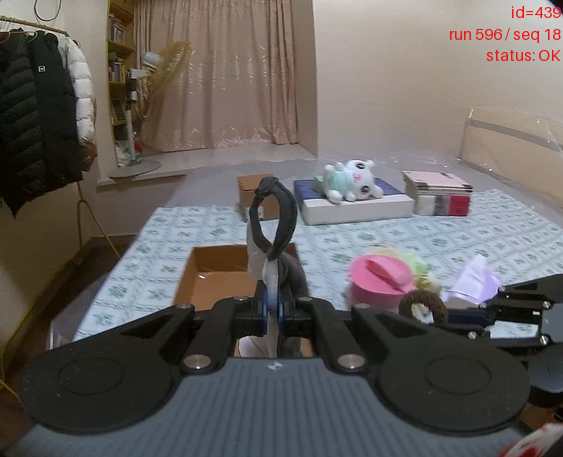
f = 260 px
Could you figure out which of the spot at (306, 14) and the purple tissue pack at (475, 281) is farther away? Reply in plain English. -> Probably the spot at (306, 14).
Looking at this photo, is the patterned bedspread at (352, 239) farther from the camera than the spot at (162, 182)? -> No
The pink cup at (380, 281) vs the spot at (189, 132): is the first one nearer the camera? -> Yes
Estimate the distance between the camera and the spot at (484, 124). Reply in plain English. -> I'd estimate 137.5cm.
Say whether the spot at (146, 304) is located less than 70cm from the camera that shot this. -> Yes
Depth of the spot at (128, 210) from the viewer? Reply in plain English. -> It's roughly 159.4cm from the lens.
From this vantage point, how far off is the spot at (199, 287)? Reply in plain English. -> 50.3cm from the camera.
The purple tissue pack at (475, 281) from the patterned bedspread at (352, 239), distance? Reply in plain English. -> About 35.7cm, straight-line.
